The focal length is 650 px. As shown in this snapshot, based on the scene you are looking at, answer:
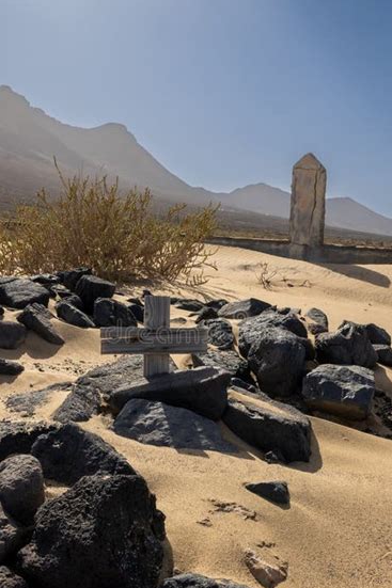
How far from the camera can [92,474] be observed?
116 inches

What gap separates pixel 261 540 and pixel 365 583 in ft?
1.57

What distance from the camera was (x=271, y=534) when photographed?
9.69 feet

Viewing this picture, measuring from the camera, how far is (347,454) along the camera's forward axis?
4.15 meters

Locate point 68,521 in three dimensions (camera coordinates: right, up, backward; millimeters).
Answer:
(-481, -859, -2429)

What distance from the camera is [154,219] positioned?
9.37 meters

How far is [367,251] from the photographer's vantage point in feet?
46.2

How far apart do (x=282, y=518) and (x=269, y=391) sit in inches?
87.2

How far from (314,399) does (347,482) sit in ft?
4.26

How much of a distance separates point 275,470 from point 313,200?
10.9m

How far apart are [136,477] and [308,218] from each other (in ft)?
38.8

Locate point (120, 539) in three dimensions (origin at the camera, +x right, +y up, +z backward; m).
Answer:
(-0.29, -0.92, -2.41)

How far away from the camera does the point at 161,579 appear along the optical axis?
253cm

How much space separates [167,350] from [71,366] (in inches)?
44.0

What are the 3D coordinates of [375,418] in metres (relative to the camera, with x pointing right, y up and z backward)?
(1.39, -0.97, -5.01)

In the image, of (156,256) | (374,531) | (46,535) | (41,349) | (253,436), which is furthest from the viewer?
(156,256)

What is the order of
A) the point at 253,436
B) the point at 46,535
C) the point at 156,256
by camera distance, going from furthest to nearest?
the point at 156,256 > the point at 253,436 > the point at 46,535

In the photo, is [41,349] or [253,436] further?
[41,349]

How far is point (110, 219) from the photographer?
839 cm

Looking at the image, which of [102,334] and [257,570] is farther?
[102,334]

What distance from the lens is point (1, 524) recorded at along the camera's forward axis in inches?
97.7

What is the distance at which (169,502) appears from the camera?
3.06m

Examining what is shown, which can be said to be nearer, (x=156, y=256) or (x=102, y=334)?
(x=102, y=334)
